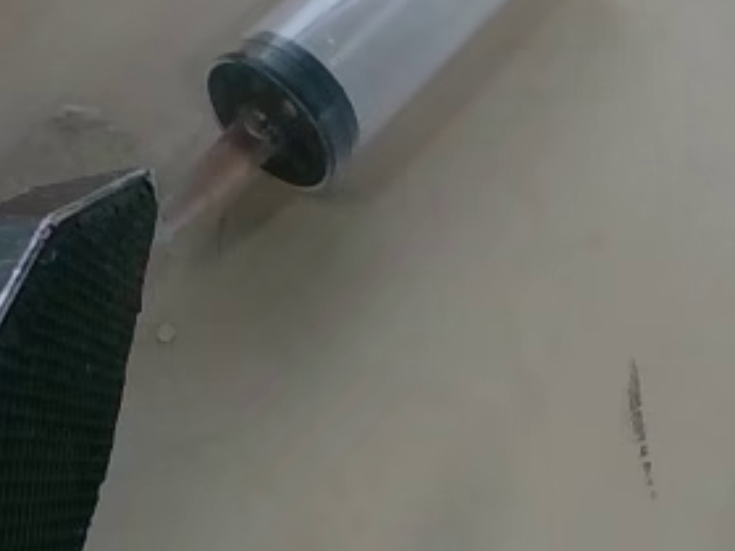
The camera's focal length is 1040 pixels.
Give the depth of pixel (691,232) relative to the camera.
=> roughly 23.0 centimetres
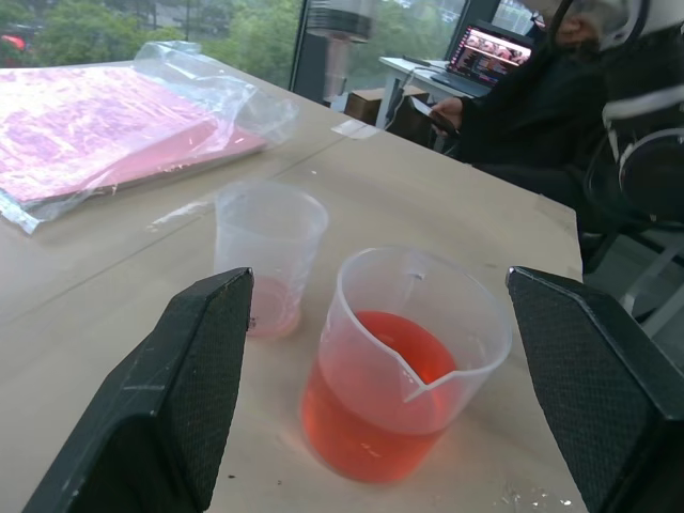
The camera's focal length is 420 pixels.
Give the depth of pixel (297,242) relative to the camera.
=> roughly 26.6 centimetres
